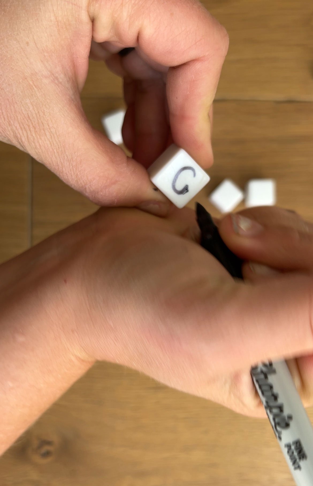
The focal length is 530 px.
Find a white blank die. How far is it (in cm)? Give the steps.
Pixel: (178, 176)
Opposite edges: (160, 155), (195, 195)
Size in the image = sqrt((195 - 160)^2 + (195 - 155)^2) = 53 px
Real size: about 1.8 cm
Distance = focal length * real size / size in the image = 530 * 1.8 / 53 = 18.0 cm
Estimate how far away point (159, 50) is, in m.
0.17
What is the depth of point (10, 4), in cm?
14.4
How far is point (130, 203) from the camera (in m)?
0.18
